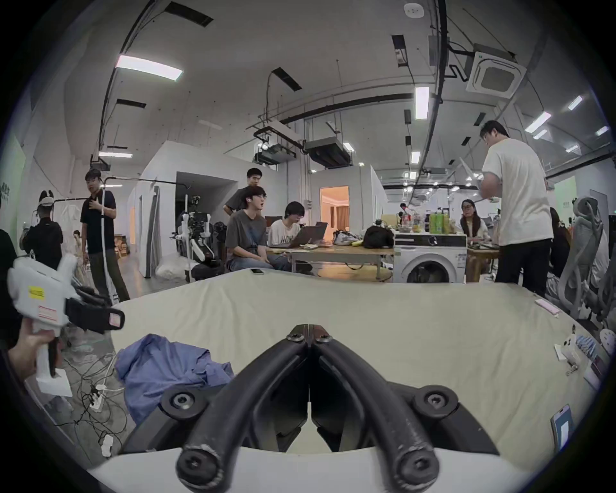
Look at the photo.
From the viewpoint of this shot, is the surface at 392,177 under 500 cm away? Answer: No
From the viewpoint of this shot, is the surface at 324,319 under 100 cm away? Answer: Yes
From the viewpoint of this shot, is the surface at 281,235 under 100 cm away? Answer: No
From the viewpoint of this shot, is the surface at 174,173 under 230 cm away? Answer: No
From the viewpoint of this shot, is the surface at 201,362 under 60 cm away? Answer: Yes
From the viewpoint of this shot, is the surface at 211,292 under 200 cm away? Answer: Yes
